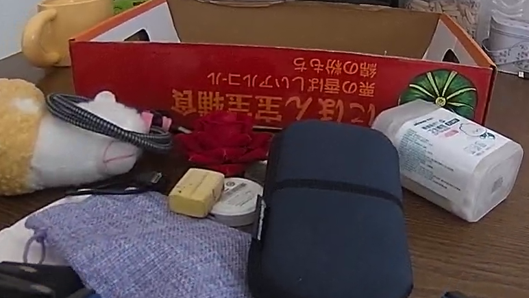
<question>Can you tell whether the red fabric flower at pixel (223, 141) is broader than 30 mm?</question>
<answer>Yep</answer>
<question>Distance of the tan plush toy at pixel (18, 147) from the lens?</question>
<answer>279 mm</answer>
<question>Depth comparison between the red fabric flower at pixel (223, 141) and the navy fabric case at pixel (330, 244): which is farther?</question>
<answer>The red fabric flower</answer>
